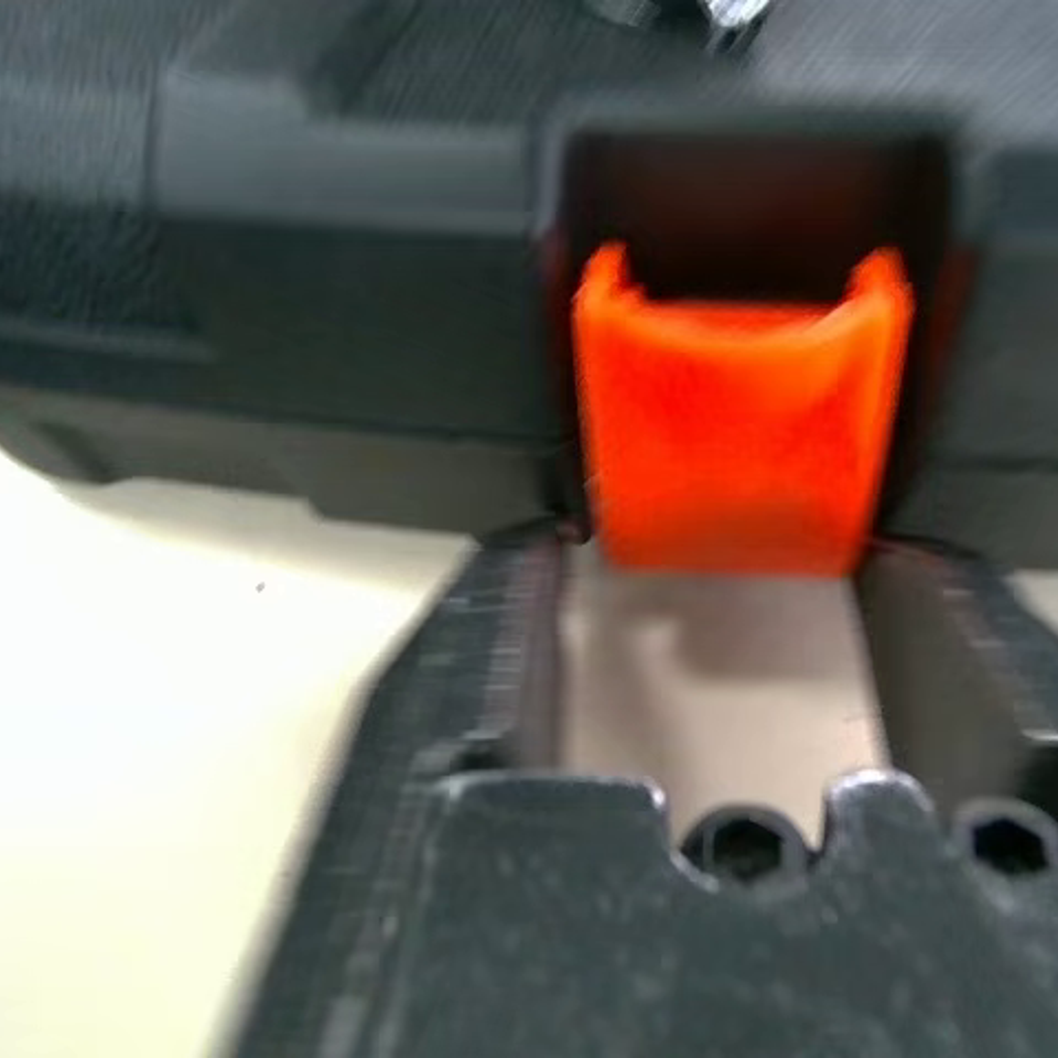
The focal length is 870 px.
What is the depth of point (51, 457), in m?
0.112
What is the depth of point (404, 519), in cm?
11.2
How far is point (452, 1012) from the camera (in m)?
0.040
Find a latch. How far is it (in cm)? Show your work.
Position in the image: (741, 419)
Edge pixels: (580, 411), (892, 413)
Size in the image = sqrt((892 - 580)**2 + (413 - 411)**2) = 312 px
Physical size ~ 2.9 cm
Depth = focal length * physical size / size in the image = 870 * 2.9 / 312 = 8.1 cm
